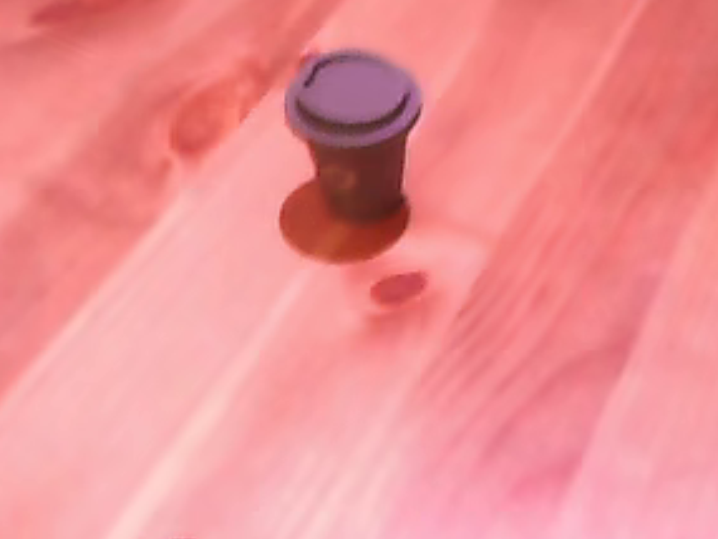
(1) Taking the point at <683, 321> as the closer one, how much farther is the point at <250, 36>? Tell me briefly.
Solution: It's 94 mm farther away.
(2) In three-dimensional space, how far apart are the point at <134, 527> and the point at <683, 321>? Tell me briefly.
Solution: About 148 mm apart.
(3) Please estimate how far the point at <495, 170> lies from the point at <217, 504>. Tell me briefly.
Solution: It's about 133 mm.
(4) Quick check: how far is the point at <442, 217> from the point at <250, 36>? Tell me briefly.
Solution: Best guess: 107 mm.
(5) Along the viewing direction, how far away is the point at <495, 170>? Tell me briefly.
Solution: Around 338 mm.
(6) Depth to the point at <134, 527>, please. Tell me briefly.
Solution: It's 264 mm away.
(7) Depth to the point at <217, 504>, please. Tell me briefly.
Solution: About 266 mm.
